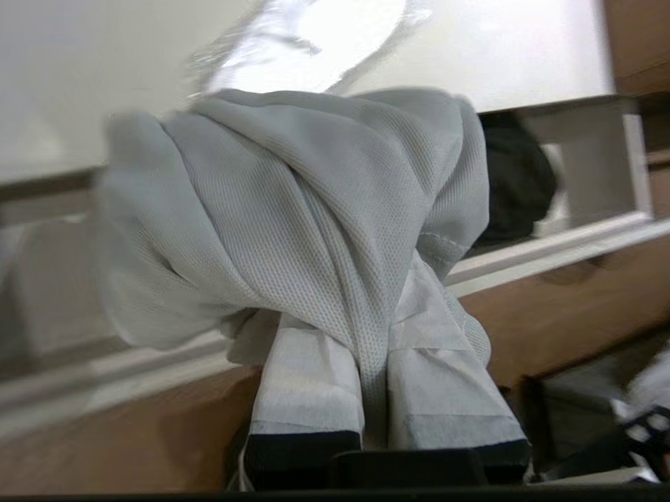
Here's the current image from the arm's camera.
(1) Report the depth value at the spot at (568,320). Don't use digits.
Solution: One hundred fifty-five centimetres
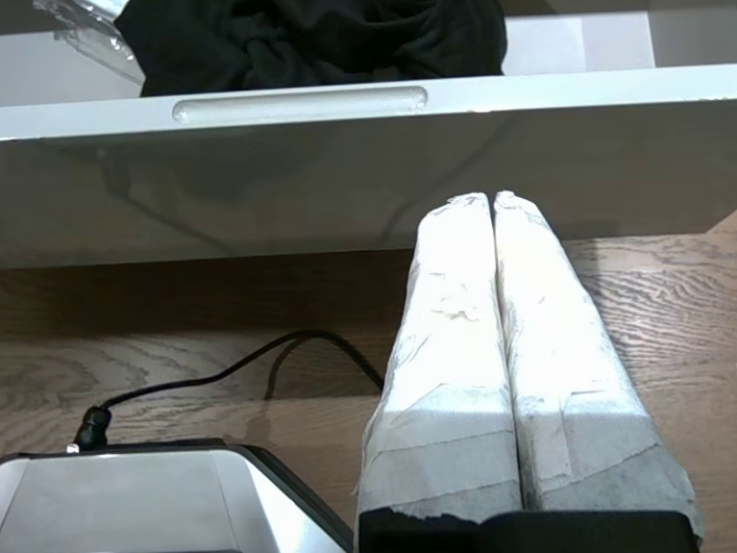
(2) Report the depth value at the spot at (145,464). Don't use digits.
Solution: Sixty-one centimetres
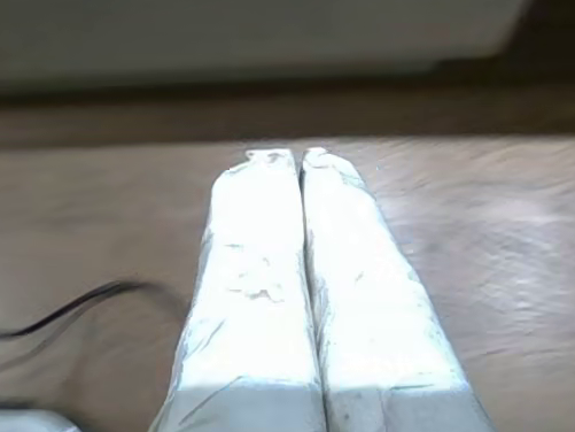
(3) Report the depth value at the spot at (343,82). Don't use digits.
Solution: Eighty-nine centimetres
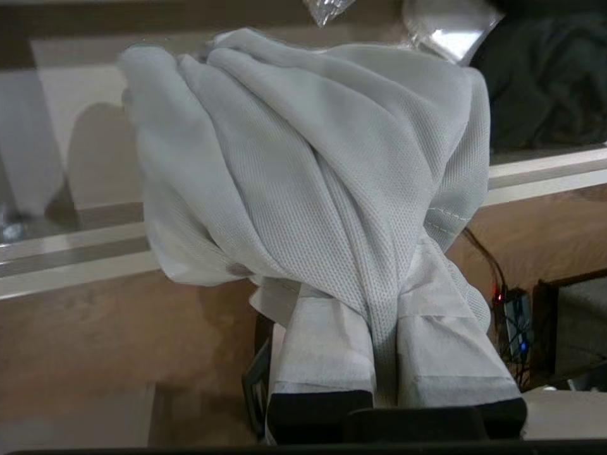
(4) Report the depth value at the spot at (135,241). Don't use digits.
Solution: Forty centimetres
